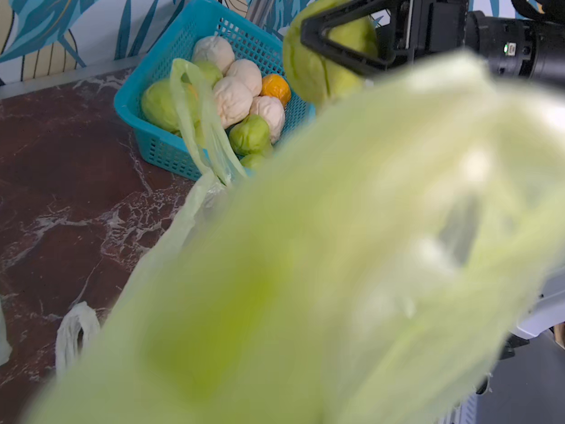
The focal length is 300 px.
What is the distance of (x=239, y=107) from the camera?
53.7cm

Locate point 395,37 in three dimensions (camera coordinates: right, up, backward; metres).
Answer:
(0.074, 0.106, -0.182)

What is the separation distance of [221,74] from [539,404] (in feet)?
2.954

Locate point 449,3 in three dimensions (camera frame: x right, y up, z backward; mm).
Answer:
(101, 118, -165)

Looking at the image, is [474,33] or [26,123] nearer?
[474,33]

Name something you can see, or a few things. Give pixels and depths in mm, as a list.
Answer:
- green pear [309,77]: 212 mm

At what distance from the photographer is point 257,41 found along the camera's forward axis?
620 mm

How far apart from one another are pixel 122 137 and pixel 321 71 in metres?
0.389

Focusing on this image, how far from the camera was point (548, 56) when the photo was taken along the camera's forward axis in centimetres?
17.7

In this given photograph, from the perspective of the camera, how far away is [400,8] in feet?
0.586

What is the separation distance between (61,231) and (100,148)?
12.6 centimetres

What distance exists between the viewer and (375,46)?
0.199m

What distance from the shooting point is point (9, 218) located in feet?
1.253

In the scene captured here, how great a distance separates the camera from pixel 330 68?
7.91 inches

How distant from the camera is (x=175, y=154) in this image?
43.6cm

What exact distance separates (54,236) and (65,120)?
0.546 feet

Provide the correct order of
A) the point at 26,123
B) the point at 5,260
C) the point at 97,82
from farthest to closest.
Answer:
1. the point at 97,82
2. the point at 26,123
3. the point at 5,260

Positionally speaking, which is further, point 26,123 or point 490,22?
point 26,123
